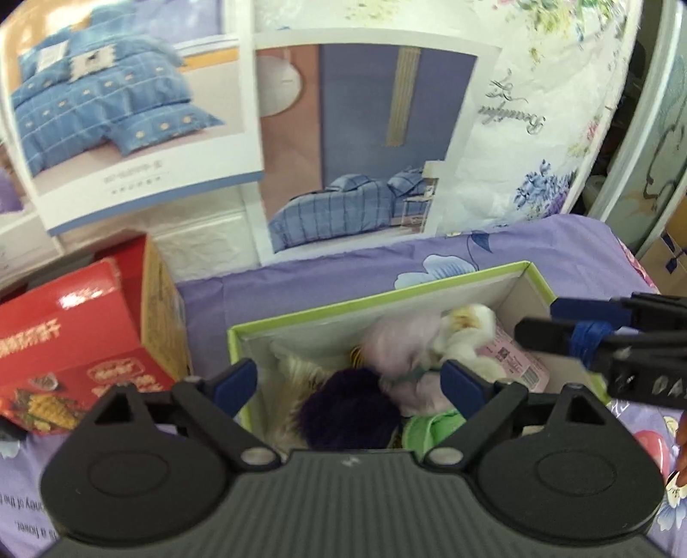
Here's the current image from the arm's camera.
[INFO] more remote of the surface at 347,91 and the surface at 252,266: the surface at 252,266
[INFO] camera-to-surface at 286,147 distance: 241 mm
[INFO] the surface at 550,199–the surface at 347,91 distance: 369 mm
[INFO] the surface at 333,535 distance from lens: 39 mm
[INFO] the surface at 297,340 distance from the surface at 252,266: 127 mm
